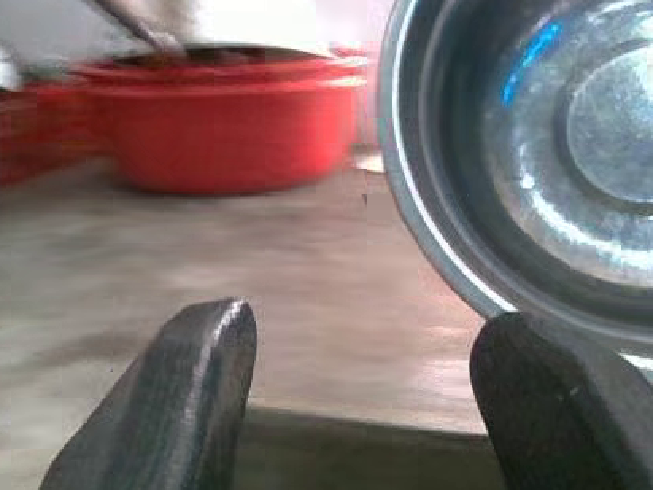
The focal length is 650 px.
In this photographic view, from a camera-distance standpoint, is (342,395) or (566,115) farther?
(342,395)

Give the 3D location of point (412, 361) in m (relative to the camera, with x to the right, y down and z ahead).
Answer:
(0.030, 0.041, 0.225)

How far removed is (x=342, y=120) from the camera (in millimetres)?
534

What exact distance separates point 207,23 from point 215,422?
474 mm

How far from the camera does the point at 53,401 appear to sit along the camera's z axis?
0.20 meters

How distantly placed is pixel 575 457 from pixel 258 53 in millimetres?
475

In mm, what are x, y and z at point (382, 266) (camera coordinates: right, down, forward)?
(29, 11, 332)

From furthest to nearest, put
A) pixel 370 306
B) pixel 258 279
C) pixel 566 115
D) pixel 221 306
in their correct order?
pixel 258 279 > pixel 370 306 > pixel 566 115 > pixel 221 306

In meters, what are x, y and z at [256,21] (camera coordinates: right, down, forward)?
(-0.054, -0.173, 0.505)

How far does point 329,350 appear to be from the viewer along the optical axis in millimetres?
239

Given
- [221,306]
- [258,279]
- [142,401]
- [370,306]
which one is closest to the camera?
[142,401]

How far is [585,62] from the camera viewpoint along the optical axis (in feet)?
0.53

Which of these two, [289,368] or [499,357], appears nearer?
[499,357]

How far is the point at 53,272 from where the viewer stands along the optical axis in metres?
0.32

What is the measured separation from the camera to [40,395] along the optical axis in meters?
0.21

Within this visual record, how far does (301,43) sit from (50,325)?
1.079ft

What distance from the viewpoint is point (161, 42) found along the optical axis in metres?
0.44

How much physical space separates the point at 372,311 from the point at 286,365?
0.190 ft

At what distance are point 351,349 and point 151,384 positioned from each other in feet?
0.57

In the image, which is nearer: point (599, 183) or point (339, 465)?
point (599, 183)

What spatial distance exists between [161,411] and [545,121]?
0.463 ft

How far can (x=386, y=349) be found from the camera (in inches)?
9.33

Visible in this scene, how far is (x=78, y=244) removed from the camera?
0.37 meters
